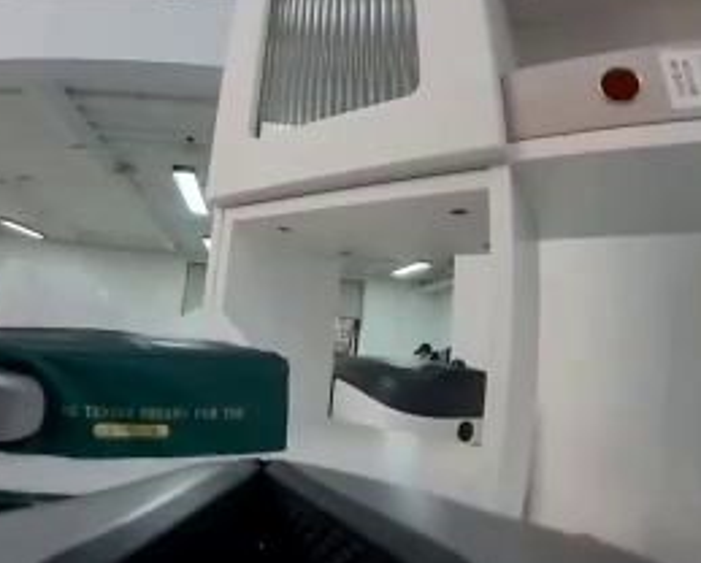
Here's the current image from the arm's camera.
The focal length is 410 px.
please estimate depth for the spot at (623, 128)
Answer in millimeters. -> 243
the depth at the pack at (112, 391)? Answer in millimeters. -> 141
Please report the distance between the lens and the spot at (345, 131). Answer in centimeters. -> 33.4
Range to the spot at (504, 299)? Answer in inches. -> 10.6
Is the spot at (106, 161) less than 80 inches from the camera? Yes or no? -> No
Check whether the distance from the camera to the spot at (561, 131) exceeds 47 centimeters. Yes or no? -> No
